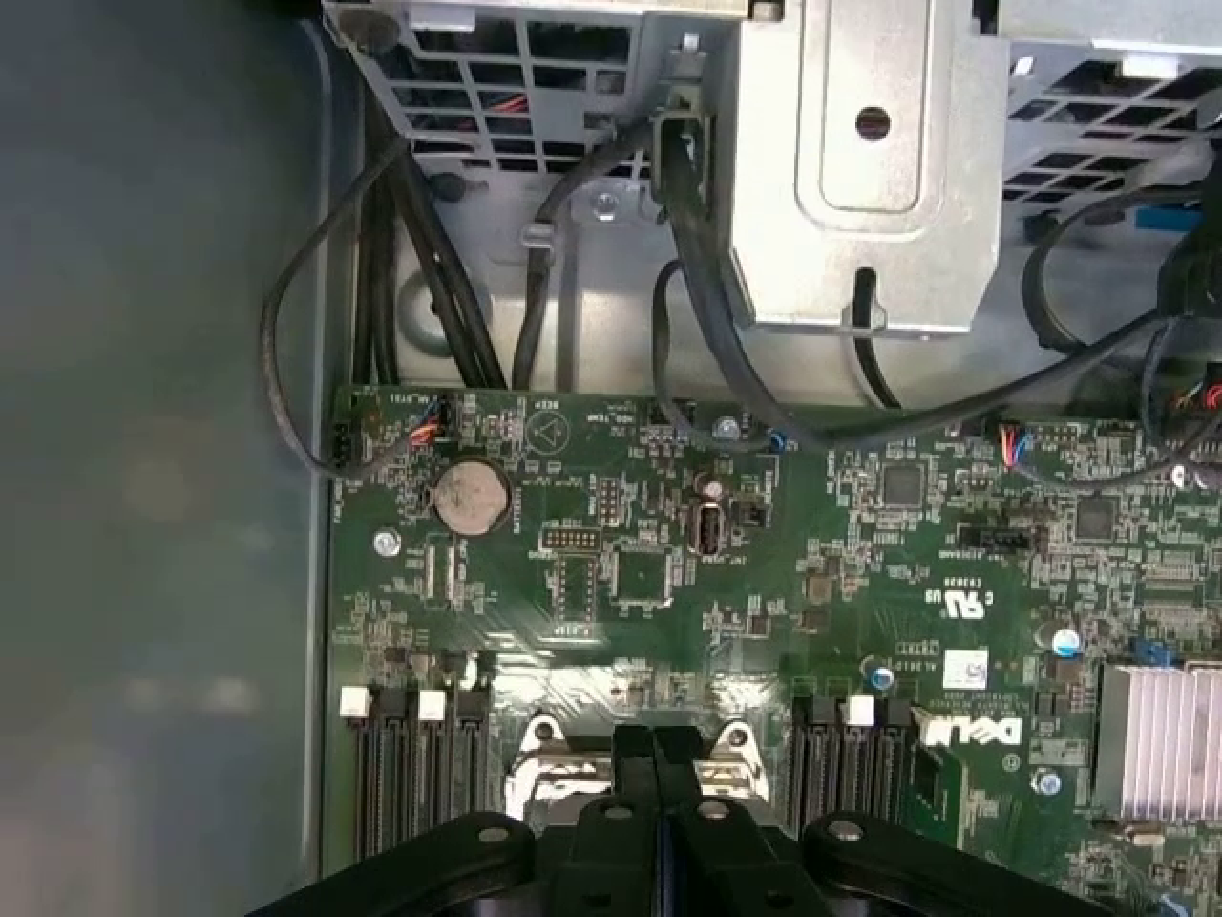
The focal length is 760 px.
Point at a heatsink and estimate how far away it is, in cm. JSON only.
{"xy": [1163, 734], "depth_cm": 21.5}
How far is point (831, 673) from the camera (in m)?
0.221
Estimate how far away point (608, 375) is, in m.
0.230
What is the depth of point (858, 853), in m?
0.103
